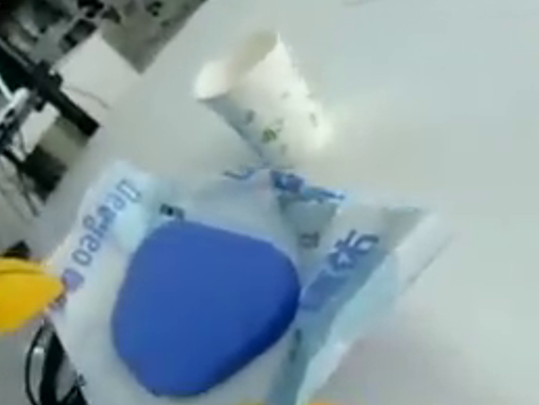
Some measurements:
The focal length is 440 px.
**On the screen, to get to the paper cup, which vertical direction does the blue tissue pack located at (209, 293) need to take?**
up

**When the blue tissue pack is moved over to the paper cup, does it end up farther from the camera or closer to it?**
farther

